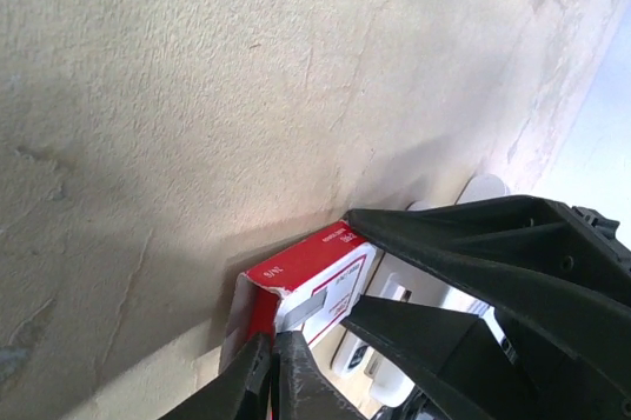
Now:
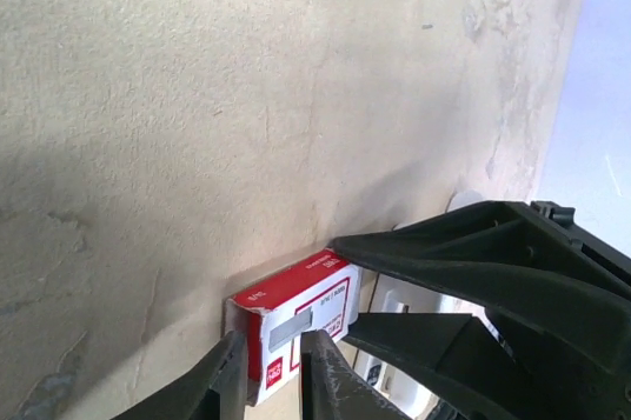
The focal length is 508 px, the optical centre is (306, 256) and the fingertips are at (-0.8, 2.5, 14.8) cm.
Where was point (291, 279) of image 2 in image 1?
[308, 254]
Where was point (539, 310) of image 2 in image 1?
[578, 333]
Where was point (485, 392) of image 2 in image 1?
[487, 408]
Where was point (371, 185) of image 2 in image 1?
[399, 156]
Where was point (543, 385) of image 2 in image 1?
[549, 410]
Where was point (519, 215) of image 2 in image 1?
[562, 219]
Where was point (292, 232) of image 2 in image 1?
[310, 199]
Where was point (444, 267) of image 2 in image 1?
[474, 265]
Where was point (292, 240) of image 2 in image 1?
[308, 208]
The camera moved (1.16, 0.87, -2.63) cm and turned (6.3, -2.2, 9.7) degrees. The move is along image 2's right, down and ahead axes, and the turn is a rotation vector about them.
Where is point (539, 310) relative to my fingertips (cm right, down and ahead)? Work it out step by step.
Same point in image 1: (578, 333)
Lens distortion: small
With the camera's turn undone = (578, 333) rotated by (-6.3, 2.2, -9.7) degrees = (623, 342)
Shift in x = 623 − 539 = 84 px
Pixels from centre = 623 − 306 = 317 px
Depth = (focal length × move right − pixels from centre × move ahead) / shift = (508 × 1.16 − 317 × (-2.63)) / 84 = (589.28 − (-833.71)) / 84 = 1422.99 / 84 = 16.9 cm
Right of the camera = (x − centre x) × depth / focal length = (539 − 306) × 16.9 / 508 = 7.8 cm
Down from the camera = (y − centre y) × depth / focal length = (310 − 256) × 16.9 / 508 = 1.8 cm
Offset = (right, down, depth) − fingertips = (7.8, 1.8, 16.9) − (-0.8, 2.5, 14.8) = (8.6, -0.7, 2.1) cm
Would closing now pinch that exact spot? no
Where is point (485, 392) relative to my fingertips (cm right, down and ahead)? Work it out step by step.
Same point in image 1: (487, 408)
Lens distortion: small
With the camera's turn undone = (487, 408) rotated by (-6.3, 2.2, -9.7) degrees = (546, 437)
Shift in x = 546 − 485 = 61 px
Pixels from centre = 546 − 306 = 240 px
Depth = (focal length × move right − pixels from centre × move ahead) / shift = (508 × 1.16 − 240 × (-2.63)) / 61 = (589.28 − (-631.2)) / 61 = 1220.48 / 61 = 20.0 cm
Right of the camera = (x − centre x) × depth / focal length = (485 − 306) × 20.0 / 508 = 7.0 cm
Down from the camera = (y − centre y) × depth / focal length = (392 − 256) × 20.0 / 508 = 5.4 cm
Offset = (right, down, depth) − fingertips = (7.0, 5.4, 20.0) − (-0.8, 2.5, 14.8) = (7.8, 2.9, 5.2) cm
Would closing now pinch that exact spot? no
